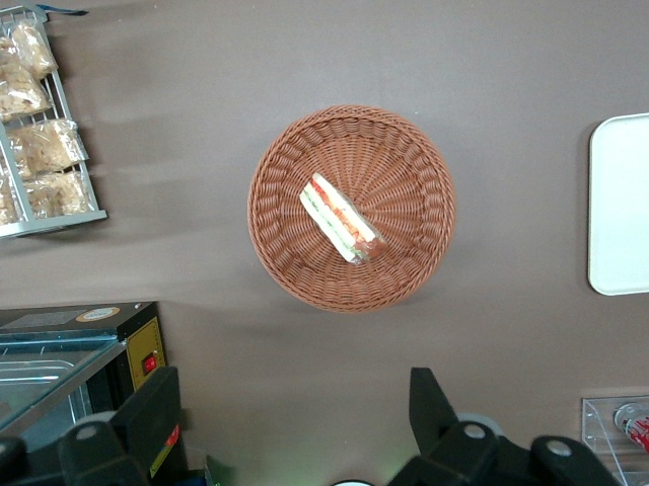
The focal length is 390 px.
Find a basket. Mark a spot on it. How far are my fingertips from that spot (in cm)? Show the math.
Where the fingertips would meet: at (298, 374), depth: about 16.3 cm
Basket: at (279, 253), depth: about 59.9 cm
Ahead = object depth - fingertip depth = 59.9 - 16.3 = 43.6 cm
Right of the fingertips: about -6.1 cm
Down from the fingertips: about -4.4 cm
Distance = sqrt(ahead^2 + right^2 + down^2) = sqrt(43.6^2 + (-6.1)^2 + (-4.4)^2) = 44.2 cm
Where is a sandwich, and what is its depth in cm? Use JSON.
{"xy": [341, 218], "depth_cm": 51.2}
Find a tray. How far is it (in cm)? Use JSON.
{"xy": [621, 204], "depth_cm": 57.9}
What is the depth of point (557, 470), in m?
0.088
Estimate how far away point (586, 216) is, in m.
0.587
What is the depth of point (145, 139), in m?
0.602
